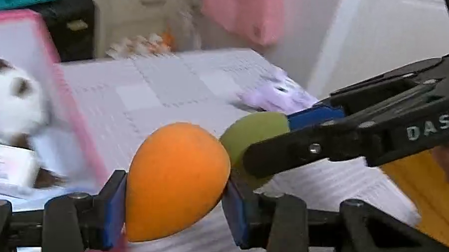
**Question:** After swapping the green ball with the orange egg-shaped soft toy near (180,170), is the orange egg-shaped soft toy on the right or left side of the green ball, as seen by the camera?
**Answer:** right

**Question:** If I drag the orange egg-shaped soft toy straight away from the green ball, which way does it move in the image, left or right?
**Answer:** left

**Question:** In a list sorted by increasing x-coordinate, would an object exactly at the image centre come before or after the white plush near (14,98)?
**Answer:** after

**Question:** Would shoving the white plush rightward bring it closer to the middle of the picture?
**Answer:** yes

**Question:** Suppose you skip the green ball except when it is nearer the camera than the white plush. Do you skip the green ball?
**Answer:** no

